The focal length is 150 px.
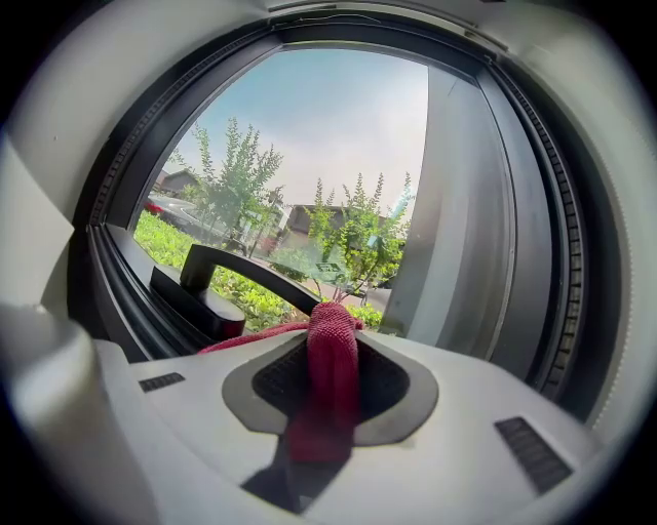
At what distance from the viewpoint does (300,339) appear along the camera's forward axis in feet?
0.28

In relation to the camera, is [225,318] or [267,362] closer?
[267,362]

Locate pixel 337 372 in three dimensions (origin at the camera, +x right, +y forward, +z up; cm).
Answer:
(0.3, 7.3, -6.3)

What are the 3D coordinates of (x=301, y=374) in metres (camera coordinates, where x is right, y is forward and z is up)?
(-0.018, 0.078, -0.070)

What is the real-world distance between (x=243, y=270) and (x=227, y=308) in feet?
0.13

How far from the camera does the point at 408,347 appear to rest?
0.07m

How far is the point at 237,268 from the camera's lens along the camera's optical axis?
0.341ft

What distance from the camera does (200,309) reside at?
95 millimetres

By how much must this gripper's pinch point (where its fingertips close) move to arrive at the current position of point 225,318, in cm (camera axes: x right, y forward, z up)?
(-7.1, -0.9, 0.8)

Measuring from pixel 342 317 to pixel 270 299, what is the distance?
54.0 centimetres

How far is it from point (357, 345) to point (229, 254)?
0.362 feet

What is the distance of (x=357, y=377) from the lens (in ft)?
0.25

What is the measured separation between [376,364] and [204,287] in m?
0.14

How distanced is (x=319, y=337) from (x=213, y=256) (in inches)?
4.02

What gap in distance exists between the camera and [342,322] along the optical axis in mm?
90

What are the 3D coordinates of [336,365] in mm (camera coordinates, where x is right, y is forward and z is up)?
(3, 74, -58)

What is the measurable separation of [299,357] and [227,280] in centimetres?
68.3

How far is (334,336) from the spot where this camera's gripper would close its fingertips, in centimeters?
3.1

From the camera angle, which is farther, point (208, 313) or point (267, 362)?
point (208, 313)

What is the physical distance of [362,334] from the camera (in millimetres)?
90

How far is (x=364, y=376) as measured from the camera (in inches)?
3.04

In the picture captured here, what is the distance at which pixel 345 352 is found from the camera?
2.99 inches
